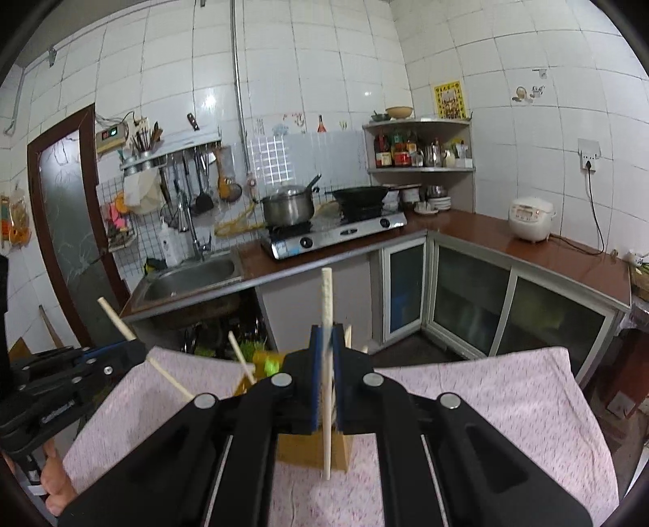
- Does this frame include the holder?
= Yes
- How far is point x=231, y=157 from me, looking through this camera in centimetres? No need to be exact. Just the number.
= 122
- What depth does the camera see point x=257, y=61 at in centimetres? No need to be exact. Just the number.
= 110
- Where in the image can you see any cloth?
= x=487, y=401
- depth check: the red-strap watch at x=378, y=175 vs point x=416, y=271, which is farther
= No red-strap watch in this image
